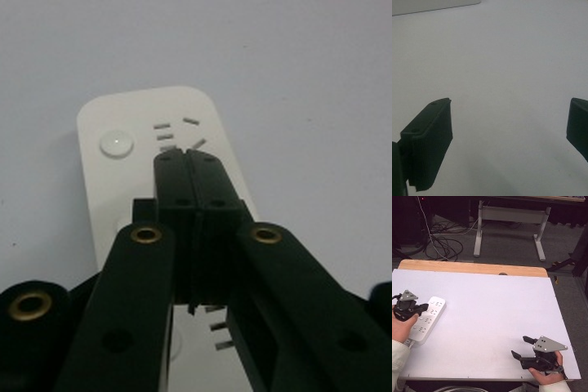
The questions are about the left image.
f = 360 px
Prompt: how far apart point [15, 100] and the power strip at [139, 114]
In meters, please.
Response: 0.090 m.

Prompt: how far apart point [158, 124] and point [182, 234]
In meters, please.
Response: 0.090 m.

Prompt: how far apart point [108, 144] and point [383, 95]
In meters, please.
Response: 0.185 m.

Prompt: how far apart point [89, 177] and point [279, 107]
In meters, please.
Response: 0.133 m.

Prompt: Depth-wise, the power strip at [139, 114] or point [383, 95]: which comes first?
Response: The power strip at [139, 114].

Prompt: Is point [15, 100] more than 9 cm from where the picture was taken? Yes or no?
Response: Yes.

